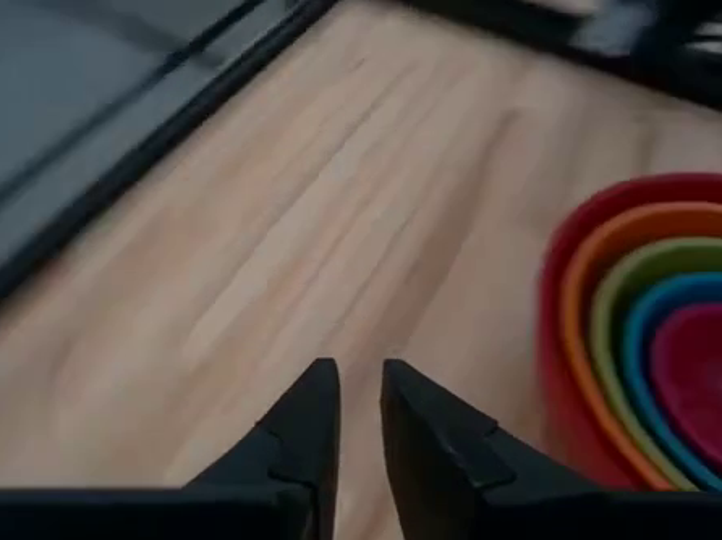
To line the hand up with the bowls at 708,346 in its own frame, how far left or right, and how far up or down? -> Right: 23.3 cm; down: 8.7 cm
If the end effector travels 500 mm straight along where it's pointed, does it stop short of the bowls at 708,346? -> No
